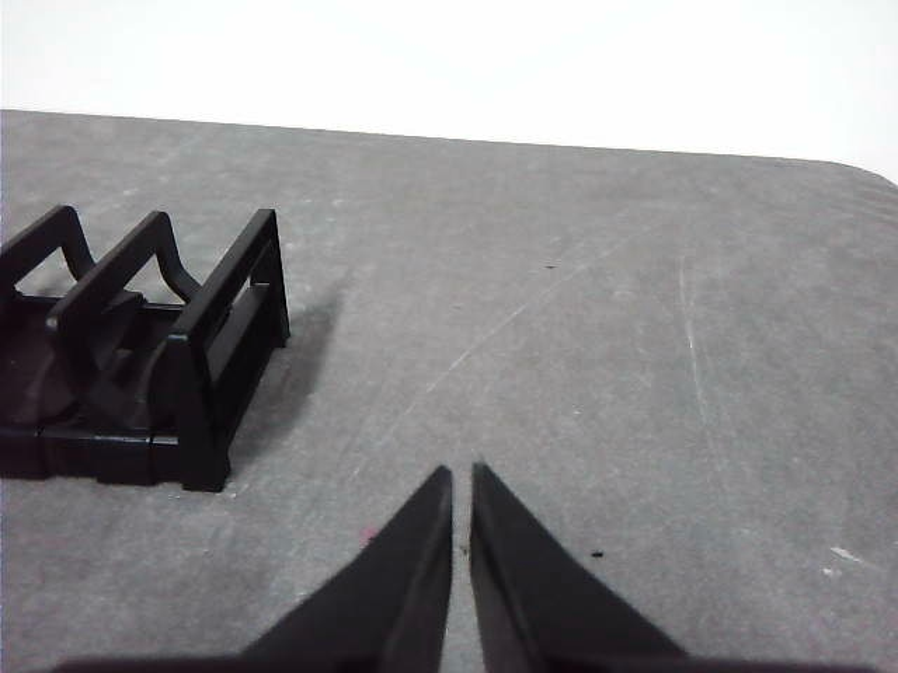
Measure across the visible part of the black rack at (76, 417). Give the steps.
Real size ≈ 12.5 cm
Edge pixels: (140, 483), (146, 218)
Size in the image = √((146 - 140)² + (483 - 218)²) = 265 px
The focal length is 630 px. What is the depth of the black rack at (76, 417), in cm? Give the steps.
Distance from the camera = focal length × real size / size in the image = 630 × 12.5 / 265 = 29.7 cm
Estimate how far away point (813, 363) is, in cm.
37.5
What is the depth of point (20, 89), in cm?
68.7
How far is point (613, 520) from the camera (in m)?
0.268
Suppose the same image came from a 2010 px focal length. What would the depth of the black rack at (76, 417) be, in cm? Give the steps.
Distance from the camera = focal length × real size / size in the image = 2010 × 12.5 / 265 = 94.8 cm
